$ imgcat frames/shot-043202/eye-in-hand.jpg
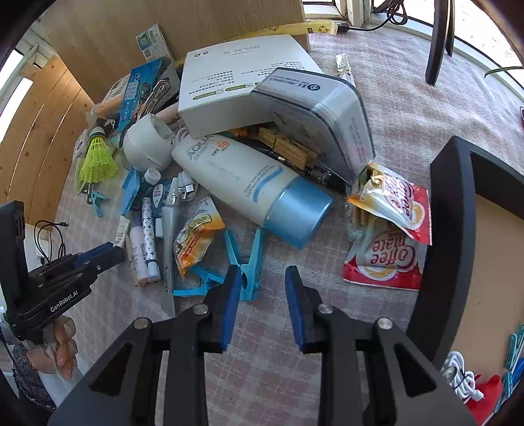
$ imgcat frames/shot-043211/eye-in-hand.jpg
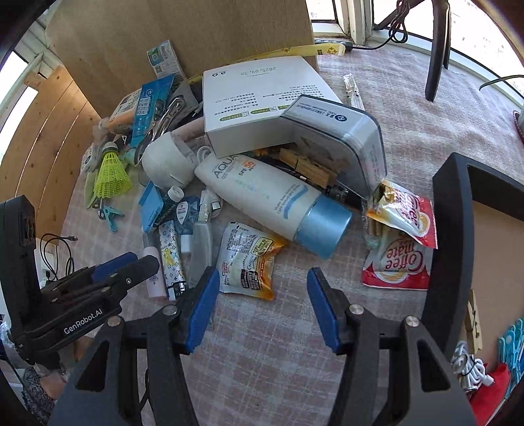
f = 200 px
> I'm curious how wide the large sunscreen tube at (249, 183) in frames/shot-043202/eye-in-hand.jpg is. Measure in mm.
Approximately 44 millimeters.
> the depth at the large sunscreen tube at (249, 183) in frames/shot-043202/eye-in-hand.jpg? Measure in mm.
Approximately 126 millimeters.
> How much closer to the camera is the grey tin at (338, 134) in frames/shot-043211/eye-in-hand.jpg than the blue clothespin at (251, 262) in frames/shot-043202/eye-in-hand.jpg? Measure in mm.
42 millimeters.
